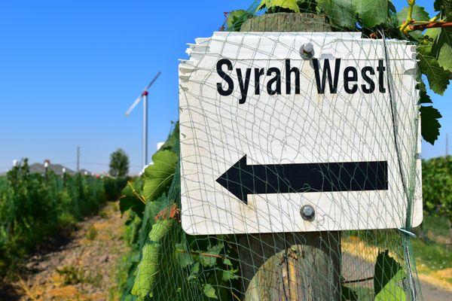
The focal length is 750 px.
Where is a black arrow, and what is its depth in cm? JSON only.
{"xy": [303, 177], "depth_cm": 92.2}
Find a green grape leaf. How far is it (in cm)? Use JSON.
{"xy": [432, 69], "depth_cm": 102.0}
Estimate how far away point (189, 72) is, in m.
0.92
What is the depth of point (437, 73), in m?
1.02
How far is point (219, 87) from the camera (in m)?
0.92
